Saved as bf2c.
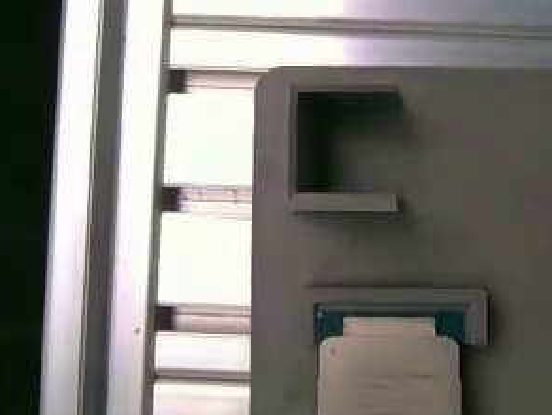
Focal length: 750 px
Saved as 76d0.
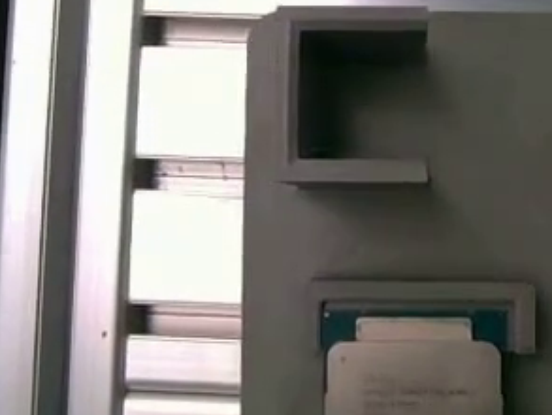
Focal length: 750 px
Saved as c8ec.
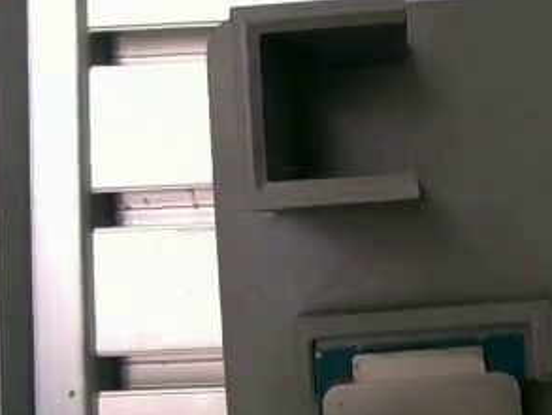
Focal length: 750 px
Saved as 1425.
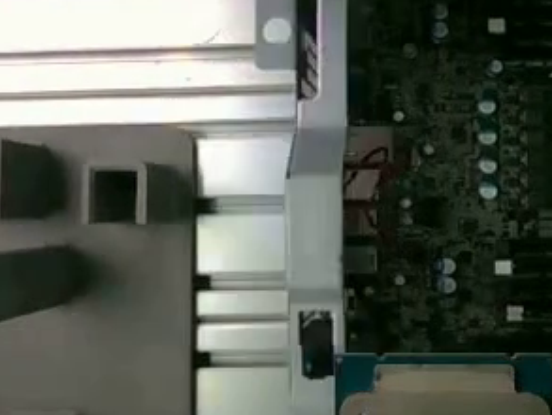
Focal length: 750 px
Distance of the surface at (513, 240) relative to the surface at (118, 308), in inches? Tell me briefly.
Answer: About 8 in.
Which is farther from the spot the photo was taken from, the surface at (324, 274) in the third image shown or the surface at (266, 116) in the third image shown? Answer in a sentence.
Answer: It would be the surface at (324, 274) in the third image shown.
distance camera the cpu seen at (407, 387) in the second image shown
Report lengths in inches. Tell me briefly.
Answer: The depth is 7 in.
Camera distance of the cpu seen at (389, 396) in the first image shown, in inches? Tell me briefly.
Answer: Roughly 9 in.
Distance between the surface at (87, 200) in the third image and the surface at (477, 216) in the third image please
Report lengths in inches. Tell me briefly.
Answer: About 4 in.
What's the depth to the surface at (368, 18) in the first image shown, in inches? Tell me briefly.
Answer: Maybe 10 in.
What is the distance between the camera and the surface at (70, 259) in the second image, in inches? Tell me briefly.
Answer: About 9 in.
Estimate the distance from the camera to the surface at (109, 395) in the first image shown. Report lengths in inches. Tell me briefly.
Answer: The depth is 10 in.
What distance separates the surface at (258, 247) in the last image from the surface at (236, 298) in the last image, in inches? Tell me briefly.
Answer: They're about 1 in apart.
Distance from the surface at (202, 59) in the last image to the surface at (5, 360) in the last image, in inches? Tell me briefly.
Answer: Straight line: 7 in.
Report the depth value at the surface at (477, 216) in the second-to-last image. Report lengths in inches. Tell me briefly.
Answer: I'd estimate 7 in.
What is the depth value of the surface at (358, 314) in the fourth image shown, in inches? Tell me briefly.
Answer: Around 14 in.
